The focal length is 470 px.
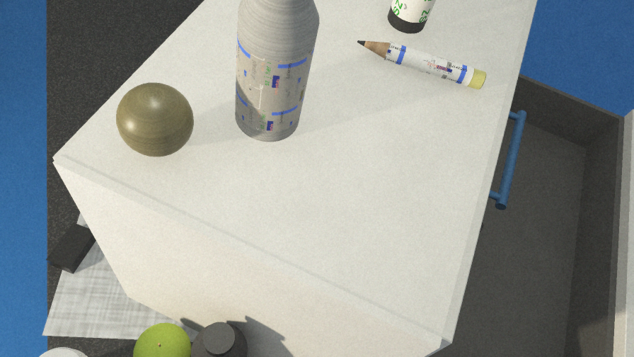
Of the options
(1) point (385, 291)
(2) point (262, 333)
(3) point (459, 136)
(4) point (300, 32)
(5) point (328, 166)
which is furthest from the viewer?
(2) point (262, 333)

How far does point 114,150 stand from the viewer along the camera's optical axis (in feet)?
1.223

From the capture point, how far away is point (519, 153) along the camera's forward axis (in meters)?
0.729

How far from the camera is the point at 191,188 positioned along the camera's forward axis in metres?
0.366

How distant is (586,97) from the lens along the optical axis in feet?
7.613

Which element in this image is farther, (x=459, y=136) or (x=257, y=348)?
(x=257, y=348)

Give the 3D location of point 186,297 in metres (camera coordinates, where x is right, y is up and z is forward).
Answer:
(-0.142, -0.129, 0.508)

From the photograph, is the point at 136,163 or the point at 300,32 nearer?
the point at 300,32

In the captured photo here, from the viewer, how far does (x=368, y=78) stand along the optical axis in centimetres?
46.3

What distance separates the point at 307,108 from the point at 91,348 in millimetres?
426

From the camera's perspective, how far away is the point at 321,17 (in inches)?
19.66

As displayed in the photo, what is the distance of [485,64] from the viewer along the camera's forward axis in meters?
0.503

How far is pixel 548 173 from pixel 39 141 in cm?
167.9

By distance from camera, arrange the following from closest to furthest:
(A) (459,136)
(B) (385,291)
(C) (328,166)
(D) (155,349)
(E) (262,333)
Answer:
(B) (385,291)
(C) (328,166)
(A) (459,136)
(E) (262,333)
(D) (155,349)

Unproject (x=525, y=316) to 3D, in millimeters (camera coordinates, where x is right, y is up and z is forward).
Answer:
(261, -172, 585)

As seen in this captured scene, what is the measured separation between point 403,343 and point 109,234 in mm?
288

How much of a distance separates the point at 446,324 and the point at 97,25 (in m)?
0.837

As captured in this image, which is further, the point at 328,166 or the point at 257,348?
the point at 257,348

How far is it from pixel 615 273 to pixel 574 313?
73 millimetres

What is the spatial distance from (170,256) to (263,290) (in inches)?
3.79

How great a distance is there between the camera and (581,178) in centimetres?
72.3

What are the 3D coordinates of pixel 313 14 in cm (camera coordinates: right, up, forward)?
(-0.2, 11.1, 31.6)

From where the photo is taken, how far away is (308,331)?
1.393 feet
